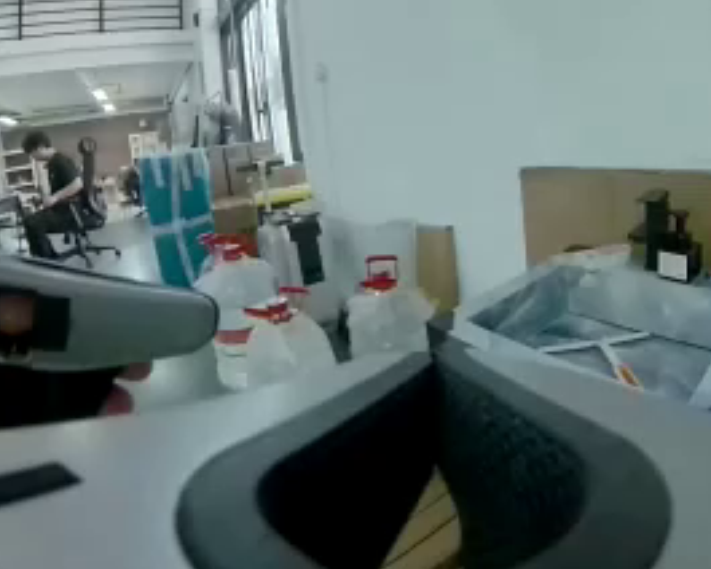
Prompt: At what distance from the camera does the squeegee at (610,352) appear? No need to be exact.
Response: 69 cm

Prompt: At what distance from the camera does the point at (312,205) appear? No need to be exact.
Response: 237 cm

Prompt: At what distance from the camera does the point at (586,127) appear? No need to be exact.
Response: 85 cm

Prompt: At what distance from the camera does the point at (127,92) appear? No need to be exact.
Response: 506 cm

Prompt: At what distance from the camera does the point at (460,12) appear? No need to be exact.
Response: 105 cm

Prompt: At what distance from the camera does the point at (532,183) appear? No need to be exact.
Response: 105 cm

